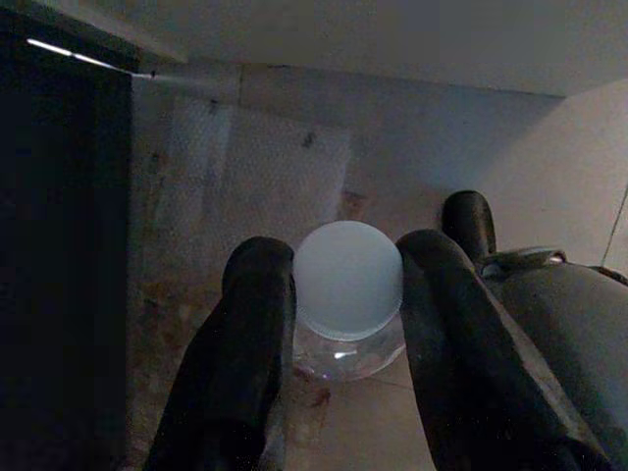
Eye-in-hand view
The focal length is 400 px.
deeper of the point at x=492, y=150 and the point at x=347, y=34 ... The point at x=492, y=150
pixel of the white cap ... x=347, y=279
